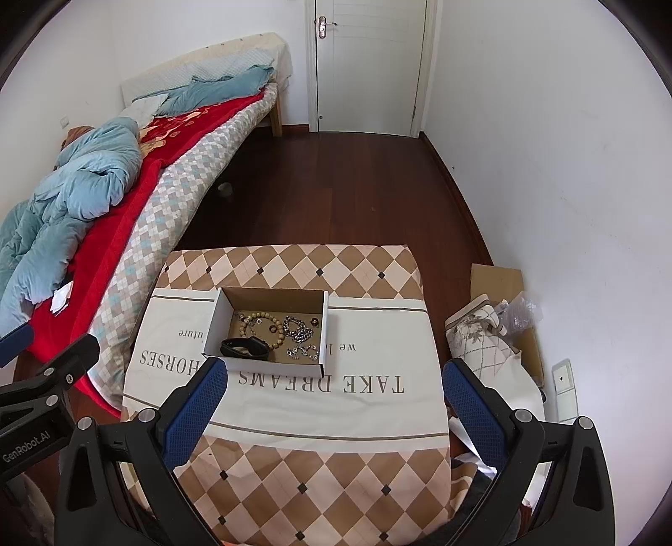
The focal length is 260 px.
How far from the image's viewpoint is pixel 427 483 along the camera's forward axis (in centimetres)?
28.4

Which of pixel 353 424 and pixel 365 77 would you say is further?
pixel 365 77

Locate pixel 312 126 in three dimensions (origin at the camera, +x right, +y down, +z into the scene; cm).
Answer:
(-18.2, -134.7, 189.9)

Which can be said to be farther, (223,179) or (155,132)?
(223,179)

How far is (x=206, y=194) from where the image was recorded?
4.651 ft

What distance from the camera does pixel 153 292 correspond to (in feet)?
1.568

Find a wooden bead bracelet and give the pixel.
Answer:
(258, 319)

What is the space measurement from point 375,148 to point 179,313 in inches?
71.04

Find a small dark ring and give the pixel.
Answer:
(314,322)

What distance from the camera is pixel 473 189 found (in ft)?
3.818

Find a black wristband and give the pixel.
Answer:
[246,347]

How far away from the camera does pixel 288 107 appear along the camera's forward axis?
174.6 centimetres

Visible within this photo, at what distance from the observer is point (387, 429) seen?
34.0 centimetres

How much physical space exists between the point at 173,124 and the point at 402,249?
5.132ft

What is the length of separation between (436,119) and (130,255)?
200.5 cm

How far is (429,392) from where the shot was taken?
1.220 ft

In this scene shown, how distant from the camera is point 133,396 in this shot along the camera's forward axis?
1.125 ft

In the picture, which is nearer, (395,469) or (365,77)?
(395,469)

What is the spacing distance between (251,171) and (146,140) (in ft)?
2.477

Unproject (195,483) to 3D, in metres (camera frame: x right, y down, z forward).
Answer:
(-0.218, 0.311, 0.272)
